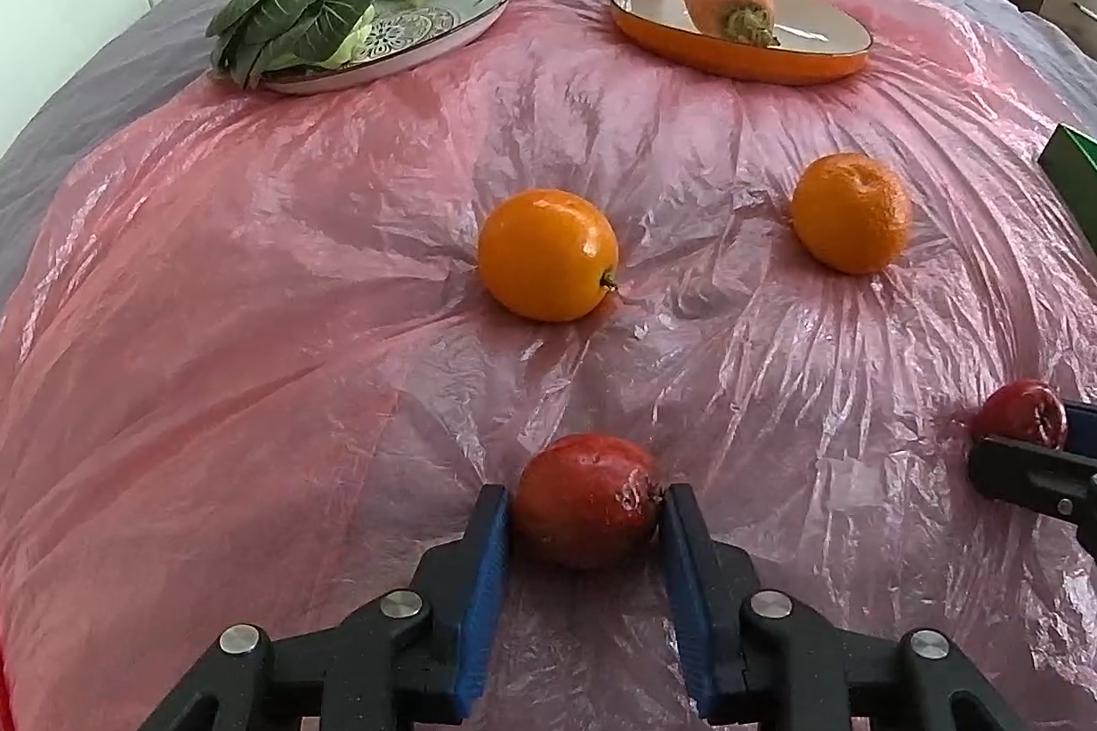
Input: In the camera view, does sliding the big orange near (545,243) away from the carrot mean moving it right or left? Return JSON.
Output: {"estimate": "left"}
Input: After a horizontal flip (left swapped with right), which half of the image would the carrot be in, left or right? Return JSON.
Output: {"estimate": "left"}
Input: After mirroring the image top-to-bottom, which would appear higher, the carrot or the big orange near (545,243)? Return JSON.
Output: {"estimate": "the big orange"}
